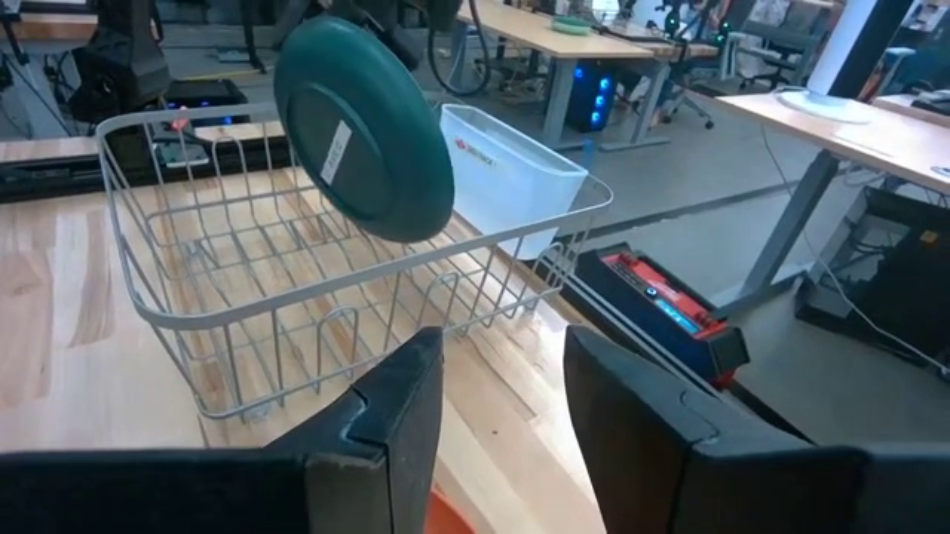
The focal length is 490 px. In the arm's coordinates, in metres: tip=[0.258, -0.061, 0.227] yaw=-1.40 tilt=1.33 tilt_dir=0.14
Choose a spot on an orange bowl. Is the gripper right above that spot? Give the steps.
Orange bowl: pixel (440, 511)
Spot straight below the gripper: below the image
Offset right in the image ~ -0.006 m
Offset up in the image ~ 0.068 m
Image right, in the arm's axes = (cos(yaw), sin(yaw)) = (cos(-1.40), sin(-1.40)) = (0.170, -0.985)
Image up, in the arm's axes = (-sin(yaw), cos(yaw)) = (0.985, 0.170)
Move = offset right * image right + offset up * image up = -0.006 * (0.170, -0.985) + 0.068 * (0.985, 0.170) = (0.066, 0.017) m
New position = tip + move = (0.258, -0.061) + (0.066, 0.017) = (0.324, -0.044) m
Distance to move = sqrt(0.066**2 + 0.017**2) = 0.068 m
Lined up (within 0.02 m)? 0.068 >= 0.02, so no
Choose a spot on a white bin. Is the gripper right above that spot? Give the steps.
White bin: pixel (520, 180)
Spot straight below the gripper: below the image
Offset right in the image ~ 0.047 m
Offset up in the image ~ 0.339 m
Image right, in the arm's axes = (cos(yaw), sin(yaw)) = (cos(-1.40), sin(-1.40)) = (0.170, -0.985)
Image up, in the arm's axes = (-sin(yaw), cos(yaw)) = (0.985, 0.170)
Move = offset right * image right + offset up * image up = 0.047 * (0.170, -0.985) + 0.339 * (0.985, 0.170) = (0.342, 0.011) m
New position = tip + move = (0.258, -0.061) + (0.342, 0.011) = (0.600, -0.050) m
Distance to move = sqrt(0.342**2 + 0.011**2) = 0.342 m
Lined up (within 0.02 m)? 0.342 >= 0.02, so no
